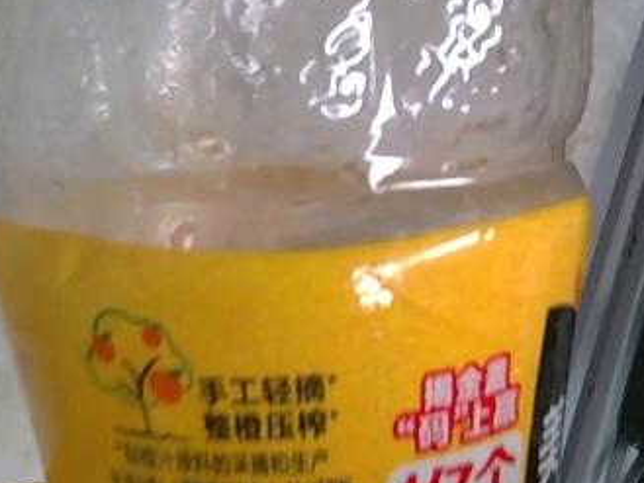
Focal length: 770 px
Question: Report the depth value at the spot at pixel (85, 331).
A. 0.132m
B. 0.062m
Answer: B

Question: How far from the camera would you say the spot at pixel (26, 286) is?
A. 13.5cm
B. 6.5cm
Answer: B

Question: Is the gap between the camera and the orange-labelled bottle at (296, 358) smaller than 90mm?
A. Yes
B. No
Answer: A

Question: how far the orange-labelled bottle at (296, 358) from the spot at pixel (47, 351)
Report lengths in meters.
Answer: 0.021m.

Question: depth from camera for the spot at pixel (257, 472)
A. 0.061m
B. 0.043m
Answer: A

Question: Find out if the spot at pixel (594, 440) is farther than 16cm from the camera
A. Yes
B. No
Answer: A

